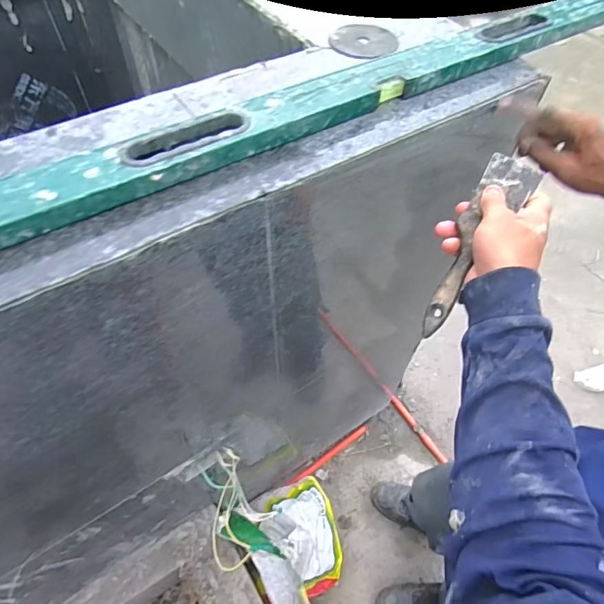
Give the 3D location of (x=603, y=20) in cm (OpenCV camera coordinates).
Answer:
(41.2, -38.5, 57.9)

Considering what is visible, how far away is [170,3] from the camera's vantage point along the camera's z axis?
2.790ft

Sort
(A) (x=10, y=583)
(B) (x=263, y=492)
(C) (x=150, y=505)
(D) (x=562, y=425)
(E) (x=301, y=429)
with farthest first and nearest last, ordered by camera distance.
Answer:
(E) (x=301, y=429) → (B) (x=263, y=492) → (C) (x=150, y=505) → (A) (x=10, y=583) → (D) (x=562, y=425)

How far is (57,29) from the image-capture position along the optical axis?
1.25 meters

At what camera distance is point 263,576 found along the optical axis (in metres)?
0.94

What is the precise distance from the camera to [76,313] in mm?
354

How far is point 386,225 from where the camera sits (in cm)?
166.4

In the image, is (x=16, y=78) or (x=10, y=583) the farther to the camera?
(x=16, y=78)

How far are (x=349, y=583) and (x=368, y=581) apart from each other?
0.05 m

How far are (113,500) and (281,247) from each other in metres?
0.50

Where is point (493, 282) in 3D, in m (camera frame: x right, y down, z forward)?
(0.160, -0.016, 0.355)

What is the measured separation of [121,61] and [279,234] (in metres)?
1.33

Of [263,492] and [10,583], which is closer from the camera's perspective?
[10,583]

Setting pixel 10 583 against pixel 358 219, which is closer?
pixel 10 583

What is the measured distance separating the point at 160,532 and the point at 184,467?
0.34 m

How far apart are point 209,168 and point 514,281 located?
282mm

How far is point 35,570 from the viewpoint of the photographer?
67.9cm

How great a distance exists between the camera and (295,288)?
531 millimetres

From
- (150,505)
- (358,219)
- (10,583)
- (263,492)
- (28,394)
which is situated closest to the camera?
(28,394)

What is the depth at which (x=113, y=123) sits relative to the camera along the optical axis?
0.44 metres

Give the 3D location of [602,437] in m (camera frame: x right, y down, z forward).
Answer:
(0.365, 0.164, 0.516)

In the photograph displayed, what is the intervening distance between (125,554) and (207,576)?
0.592 feet

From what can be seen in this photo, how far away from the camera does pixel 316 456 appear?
52.13 inches
